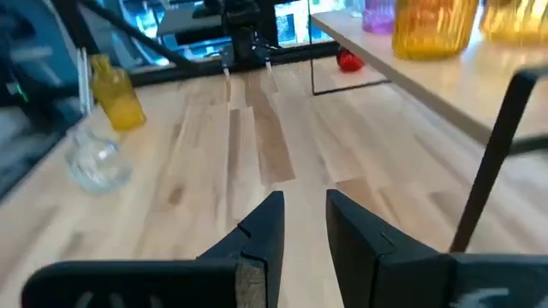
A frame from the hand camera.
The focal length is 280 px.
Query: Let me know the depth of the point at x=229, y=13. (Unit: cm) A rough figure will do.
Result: 63
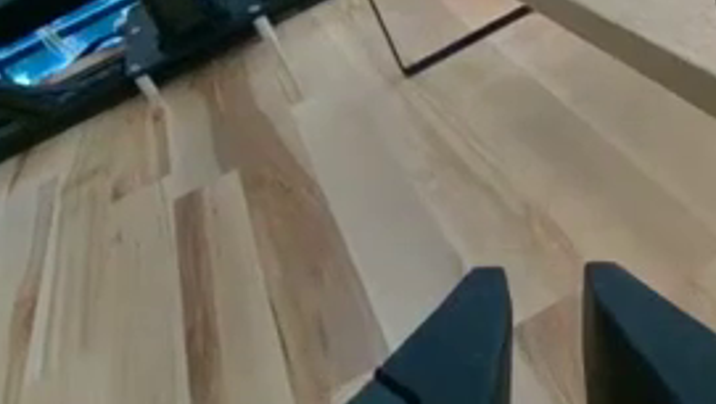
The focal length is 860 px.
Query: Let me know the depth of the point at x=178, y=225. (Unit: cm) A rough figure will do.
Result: 52
